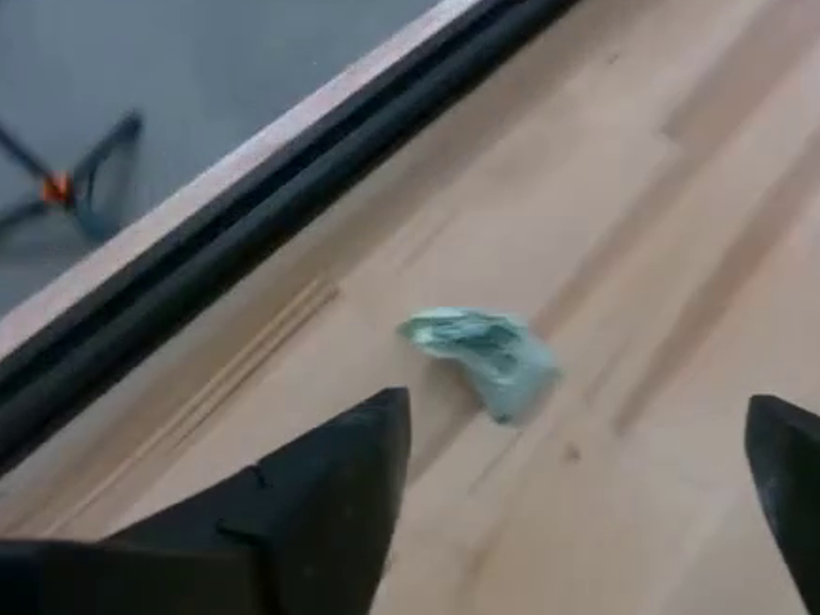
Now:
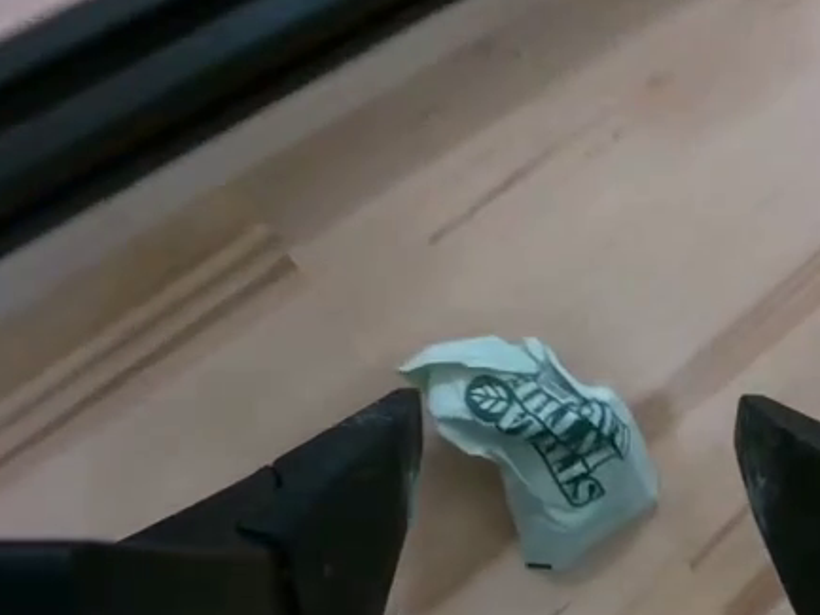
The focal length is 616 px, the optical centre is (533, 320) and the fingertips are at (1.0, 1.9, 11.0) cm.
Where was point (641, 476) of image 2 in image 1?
[545, 358]
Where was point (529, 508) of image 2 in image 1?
[483, 380]
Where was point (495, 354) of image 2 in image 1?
[446, 312]
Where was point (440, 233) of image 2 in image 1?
[408, 262]
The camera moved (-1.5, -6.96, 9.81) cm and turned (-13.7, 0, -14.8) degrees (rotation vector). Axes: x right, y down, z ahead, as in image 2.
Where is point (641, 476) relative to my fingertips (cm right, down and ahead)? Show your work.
Match in image 1: (545, 358)
Lens distortion: small
Without the rotation = (545, 358) rotated by (13.7, 0, 14.8) degrees = (554, 213)
Disparity in y = 213 - 476 = -263 px
Pixels from centre = 213 - 320 = -107 px
Depth = (focal length * move down - pixels from centre * move ahead) / disparity = (616 * (-6.96) - (-107) * 9.81) / (-263) = (-4287.36 - (-1049.67)) / (-263) = -3237.69 / (-263) = 12.3 cm
Right of the camera = (x - centre x) * depth / focal length = (641 - 533) * 12.3 / 616 = 2.2 cm
Down from the camera = (y - centre y) * depth / focal length = (476 - 320) * 12.3 / 616 = 3.1 cm
From the fingertips = (right, down, depth) - fingertips = (2.2, 3.1, 12.3) - (1.0, 1.9, 11.0) = (1.2, 1.2, 1.3) cm
Is that point where the fingertips would close? maybe
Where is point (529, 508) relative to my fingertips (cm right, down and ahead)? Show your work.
Match in image 1: (483, 380)
Lens distortion: small
Without the rotation = (483, 380) rotated by (13.7, 0, 14.8) degrees = (488, 219)
Disparity in y = 219 - 508 = -289 px
Pixels from centre = 219 - 320 = -101 px
Depth = (focal length * move down - pixels from centre * move ahead) / disparity = (616 * (-6.96) - (-101) * 9.81) / (-289) = (-4287.36 - (-990.81)) / (-289) = -3296.55 / (-289) = 11.4 cm
Right of the camera = (x - centre x) * depth / focal length = (529 - 533) * 11.4 / 616 = -0.1 cm
Down from the camera = (y - centre y) * depth / focal length = (508 - 320) * 11.4 / 616 = 3.5 cm
From the fingertips = (right, down, depth) - fingertips = (-0.1, 3.5, 11.4) - (1.0, 1.9, 11.0) = (-1.1, 1.6, 0.4) cm
Is that point where the fingertips would close? maybe
